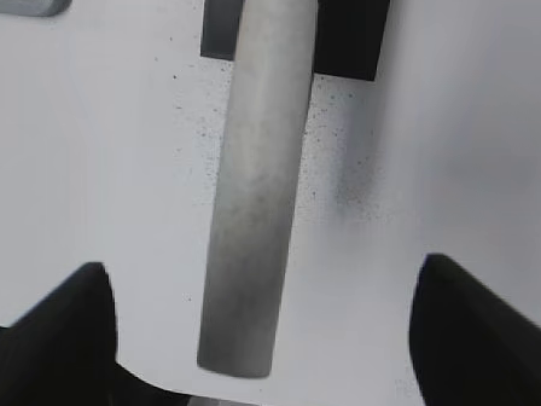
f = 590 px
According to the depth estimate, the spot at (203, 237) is 30.1 centimetres from the camera.
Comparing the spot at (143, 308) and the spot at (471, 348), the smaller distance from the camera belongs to the spot at (471, 348).
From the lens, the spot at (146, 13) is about 26.3 centimetres away.
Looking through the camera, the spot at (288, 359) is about 32.4 centimetres away.
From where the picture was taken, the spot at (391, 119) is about 27.2 centimetres away.
